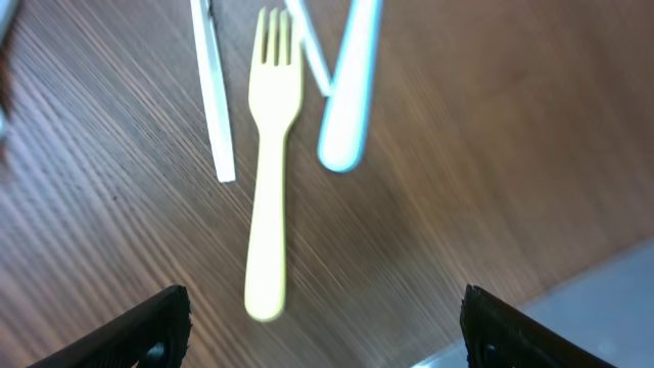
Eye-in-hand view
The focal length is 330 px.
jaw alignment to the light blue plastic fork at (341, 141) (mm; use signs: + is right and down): +8, -16
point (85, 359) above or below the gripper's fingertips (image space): below
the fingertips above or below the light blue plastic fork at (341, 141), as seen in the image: below
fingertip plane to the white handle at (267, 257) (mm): 72
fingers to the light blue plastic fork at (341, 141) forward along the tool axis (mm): 97
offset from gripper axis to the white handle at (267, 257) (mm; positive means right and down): -32, +41
